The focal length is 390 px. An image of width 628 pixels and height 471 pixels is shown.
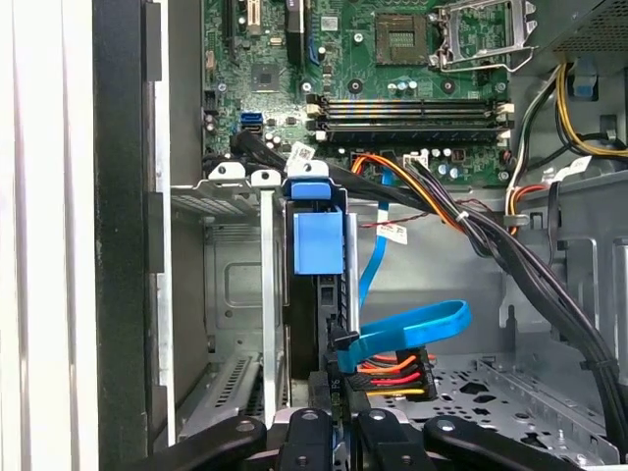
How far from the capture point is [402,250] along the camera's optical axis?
326 millimetres

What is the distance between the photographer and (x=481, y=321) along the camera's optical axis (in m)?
0.327

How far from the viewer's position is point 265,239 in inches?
6.60

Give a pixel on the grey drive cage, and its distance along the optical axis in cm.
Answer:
(231, 285), 31.7 cm

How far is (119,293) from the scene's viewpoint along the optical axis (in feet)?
0.477

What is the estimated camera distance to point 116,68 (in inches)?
5.76

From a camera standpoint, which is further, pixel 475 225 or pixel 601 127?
pixel 601 127

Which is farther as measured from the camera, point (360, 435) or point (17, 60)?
point (17, 60)

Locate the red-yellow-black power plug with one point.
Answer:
[392, 373]

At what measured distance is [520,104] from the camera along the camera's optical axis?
12.67 inches

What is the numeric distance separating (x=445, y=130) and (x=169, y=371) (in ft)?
0.777

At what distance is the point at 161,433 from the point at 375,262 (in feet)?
0.514

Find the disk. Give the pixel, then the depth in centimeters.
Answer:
[316,295], 17.1 centimeters

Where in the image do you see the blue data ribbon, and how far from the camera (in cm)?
(412, 329), 18.2 cm

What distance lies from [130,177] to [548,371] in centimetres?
29.3

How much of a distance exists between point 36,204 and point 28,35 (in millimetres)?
141

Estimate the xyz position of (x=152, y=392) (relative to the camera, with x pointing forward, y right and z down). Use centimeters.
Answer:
(15.0, -6.2, 5.8)

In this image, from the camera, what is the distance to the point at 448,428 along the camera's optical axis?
102 millimetres

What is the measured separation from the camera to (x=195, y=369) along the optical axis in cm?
26.3

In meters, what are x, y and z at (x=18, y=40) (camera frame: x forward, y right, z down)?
(0.320, -0.245, -0.167)

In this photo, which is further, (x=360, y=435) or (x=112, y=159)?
(x=112, y=159)
